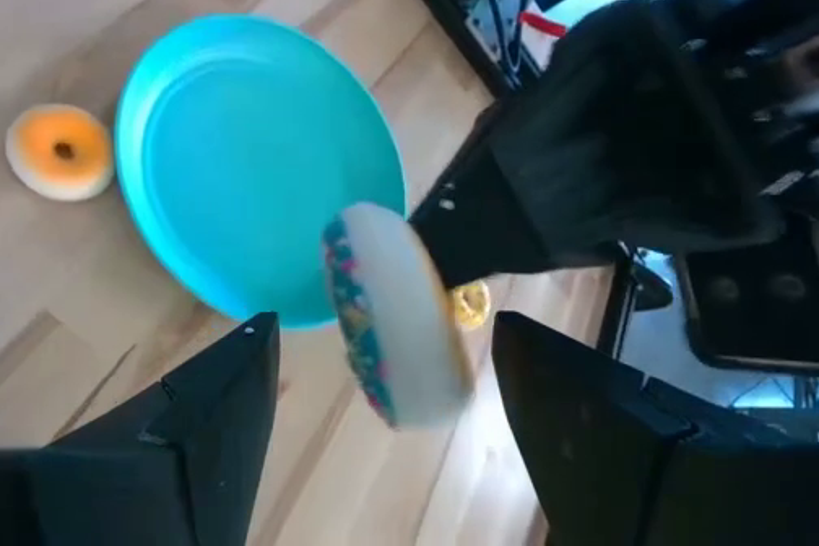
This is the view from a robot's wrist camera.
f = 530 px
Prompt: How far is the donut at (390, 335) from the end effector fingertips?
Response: My estimate: 1.7 centimetres.

